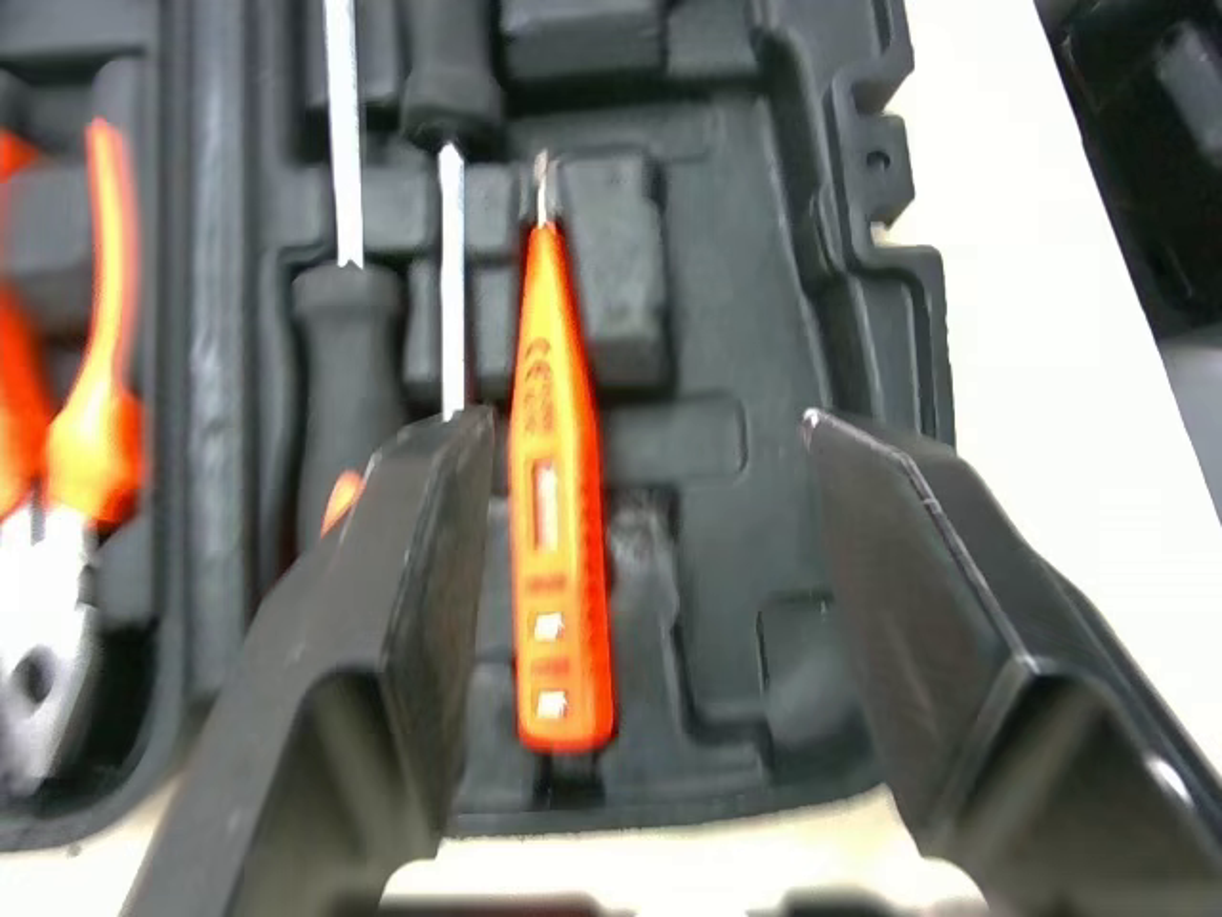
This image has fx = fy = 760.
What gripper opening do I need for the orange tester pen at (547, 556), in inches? Approximately 0.8 in.
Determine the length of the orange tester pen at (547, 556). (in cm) Approximately 12.8 cm.
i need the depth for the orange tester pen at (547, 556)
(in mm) Approximately 148 mm.
